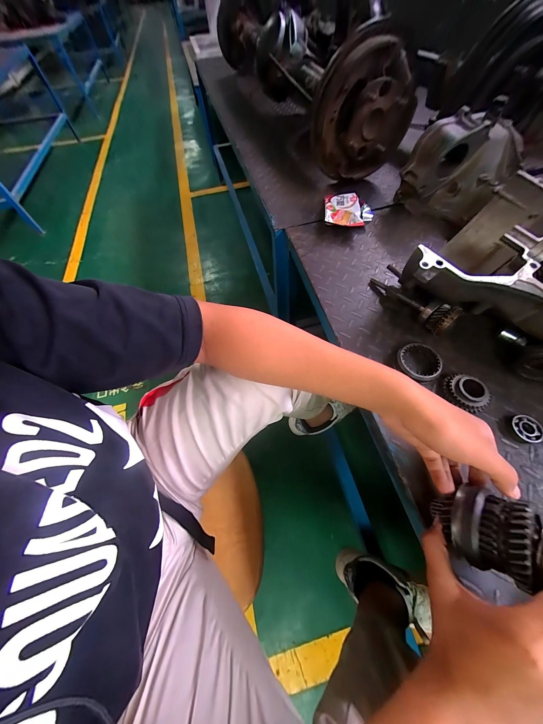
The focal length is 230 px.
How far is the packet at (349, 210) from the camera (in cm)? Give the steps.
Opposite edges: (324, 213), (373, 213)
True size ~ 12.4 cm
Size in pixels = 373 - 324 = 49 px
Distance = focal length * true size / size in pixels = 230 * 12.4 / 49 = 58.2 cm
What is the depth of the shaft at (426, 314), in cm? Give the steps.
Opposite edges: (369, 283), (462, 314)
True size ~ 18.8 cm
Size in pixels = sqrt((462 - 369)**2 + (314 - 283)**2) = 98 px
Distance = focal length * true size / size in pixels = 230 * 18.8 / 98 = 44.1 cm
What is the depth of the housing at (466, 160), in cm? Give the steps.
Opposite edges: (489, 114), (434, 217)
True size ~ 26.8 cm
Size in pixels = sqrt((489 - 434)**2 + (217 - 114)**2) = 117 px
Distance = focal length * true size / size in pixels = 230 * 26.8 / 117 = 52.7 cm
